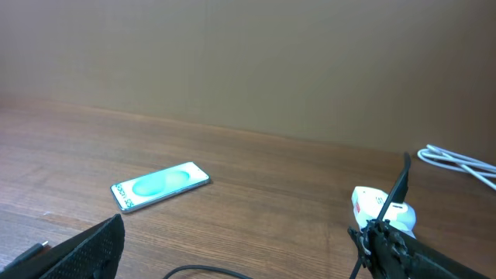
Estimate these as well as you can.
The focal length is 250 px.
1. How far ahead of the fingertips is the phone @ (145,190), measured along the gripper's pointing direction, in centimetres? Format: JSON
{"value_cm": 24.5}
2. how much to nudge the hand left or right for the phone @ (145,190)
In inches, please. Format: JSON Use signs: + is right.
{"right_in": -6.1}
